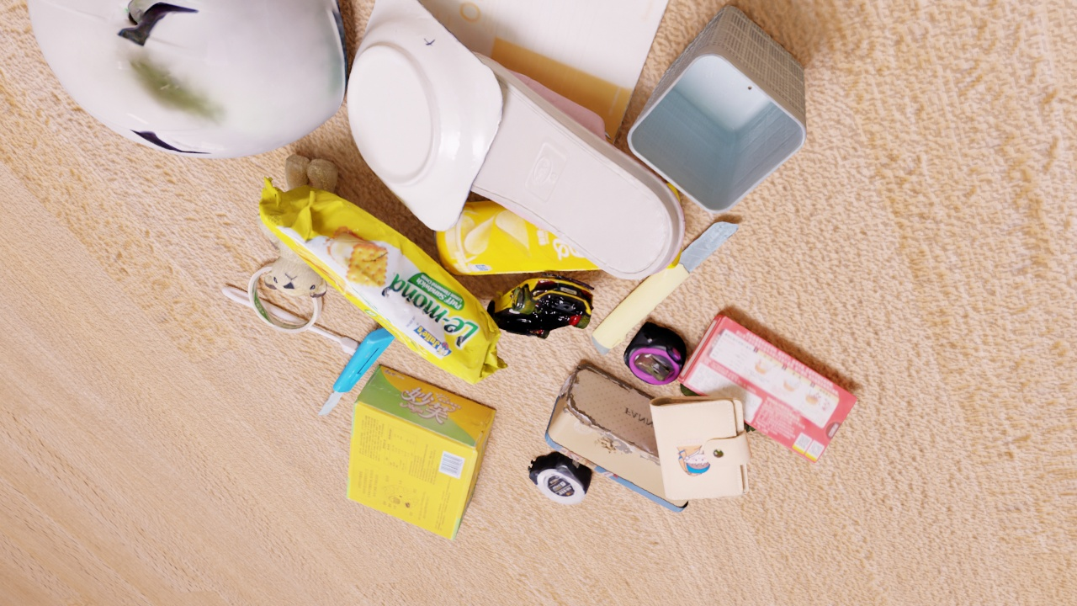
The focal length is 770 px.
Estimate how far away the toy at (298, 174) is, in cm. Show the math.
Opposite edges: (305, 156), (291, 296)
Physical size across the view ≈ 14.2 cm
Size in pixels = √((305 - 291)² + (296 - 156)²) = 141 px
Distance = focal length × physical size / size in pixels = 770 × 14.2 / 141 = 77.5 cm
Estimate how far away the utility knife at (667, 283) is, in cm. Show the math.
Opposite edges: (595, 347), (725, 221)
Physical size across the view ≈ 17.0 cm
Size in pixels = √((725 - 595)² + (347 - 221)²) = 181 px
Distance = focal length × physical size / size in pixels = 770 × 17.0 / 181 = 72.3 cm
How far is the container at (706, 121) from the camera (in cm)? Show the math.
Opposite edges: (785, 49), (669, 182)
Physical size across the view ≈ 12.4 cm
Size in pixels = √((785 - 669)² + (182 - 49)²) = 176 px
Distance = focal length × physical size / size in pixels = 770 × 12.4 / 176 = 54.2 cm
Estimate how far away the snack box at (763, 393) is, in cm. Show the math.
Opposite edges: (697, 346), (837, 431)
Physical size across the view ≈ 15.4 cm
Size in pixels = √((837 - 697)² + (431 - 346)²) = 164 px
Distance = focal length × physical size / size in pixels = 770 × 15.4 / 164 = 72.3 cm
